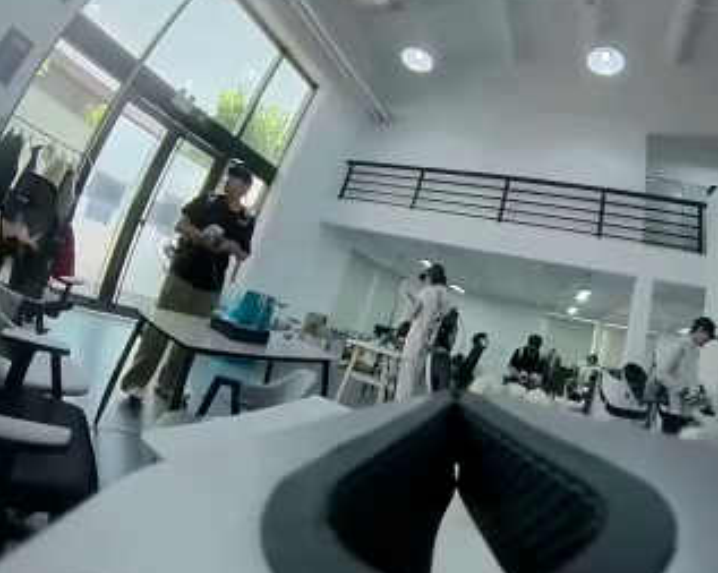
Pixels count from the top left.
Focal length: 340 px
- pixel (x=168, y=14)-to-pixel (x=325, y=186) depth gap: 2.77 metres
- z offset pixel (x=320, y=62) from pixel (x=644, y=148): 1.34 metres
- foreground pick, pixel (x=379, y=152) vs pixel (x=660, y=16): pixel (x=660, y=16)
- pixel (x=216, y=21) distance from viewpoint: 3.76 metres
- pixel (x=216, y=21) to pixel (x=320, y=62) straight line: 1.81 metres
